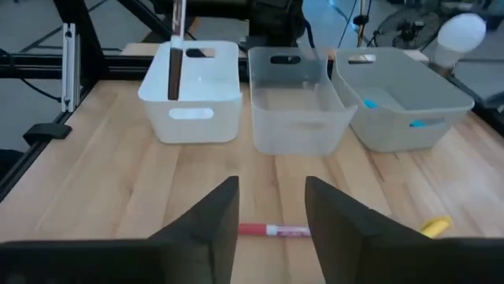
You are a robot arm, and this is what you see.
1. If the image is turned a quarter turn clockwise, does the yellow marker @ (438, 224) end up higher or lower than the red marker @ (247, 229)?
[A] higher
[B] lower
B
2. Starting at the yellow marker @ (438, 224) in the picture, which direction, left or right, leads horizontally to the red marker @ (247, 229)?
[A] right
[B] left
B
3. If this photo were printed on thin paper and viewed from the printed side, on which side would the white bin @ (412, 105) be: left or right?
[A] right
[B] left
A
